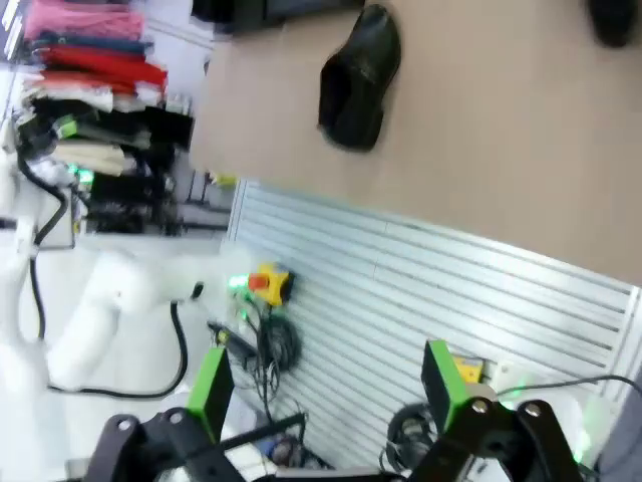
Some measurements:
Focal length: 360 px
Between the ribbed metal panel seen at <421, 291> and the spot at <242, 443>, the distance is 42.3 centimeters.
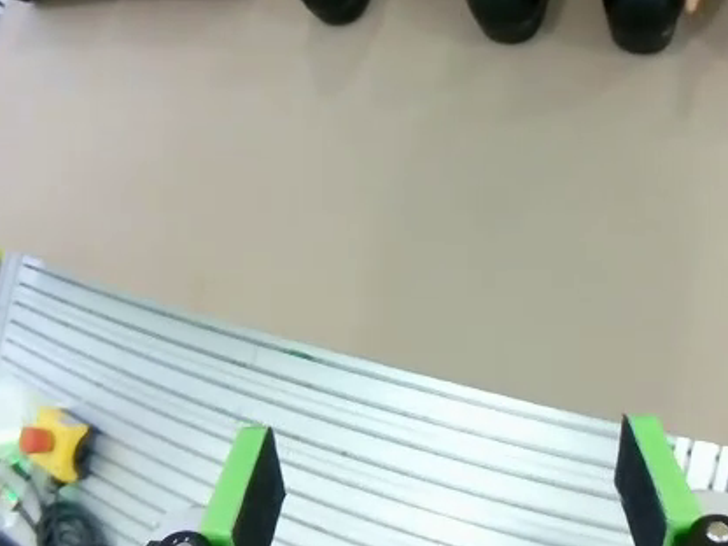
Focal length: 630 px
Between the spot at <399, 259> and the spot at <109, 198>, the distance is 35.9 centimeters.
